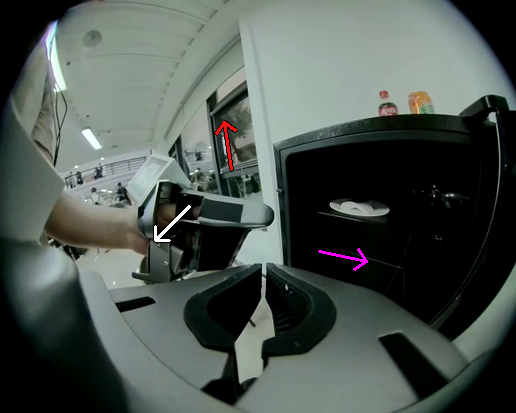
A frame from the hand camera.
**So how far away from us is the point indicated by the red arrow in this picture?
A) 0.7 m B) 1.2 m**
B

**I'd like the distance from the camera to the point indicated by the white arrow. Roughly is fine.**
0.1 m

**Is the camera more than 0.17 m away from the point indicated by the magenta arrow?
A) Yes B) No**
A

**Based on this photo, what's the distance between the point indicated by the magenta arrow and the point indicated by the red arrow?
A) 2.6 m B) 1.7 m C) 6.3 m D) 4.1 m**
B

